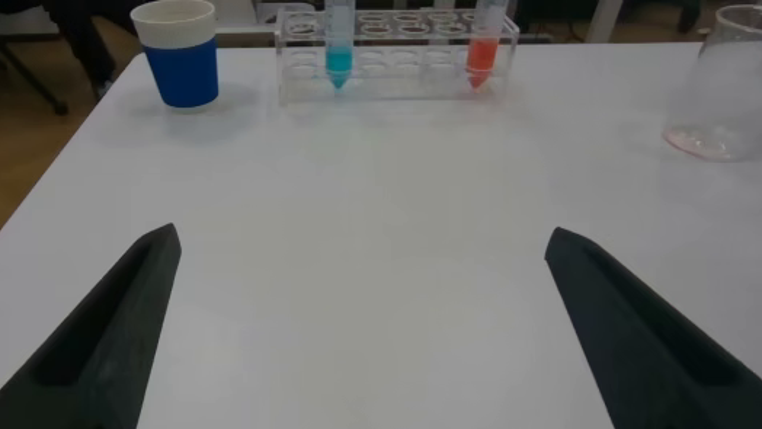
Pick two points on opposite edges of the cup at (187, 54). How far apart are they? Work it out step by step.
Real span: about 6.6 cm
Edge pixels: (146, 56), (216, 53)
Apparent span = sqrt((216 - 146)^2 + (56 - 53)^2) = 70 px
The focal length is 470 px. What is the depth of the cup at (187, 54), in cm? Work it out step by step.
Depth = focal length * real span / apparent span = 470 * 6.6 / 70 = 44.3 cm
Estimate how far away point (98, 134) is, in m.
0.459
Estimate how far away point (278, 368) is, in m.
0.265
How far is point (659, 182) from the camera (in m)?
0.392
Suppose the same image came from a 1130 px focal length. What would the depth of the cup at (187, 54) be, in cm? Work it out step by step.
Depth = focal length * real span / apparent span = 1130 * 6.6 / 70 = 106.5 cm
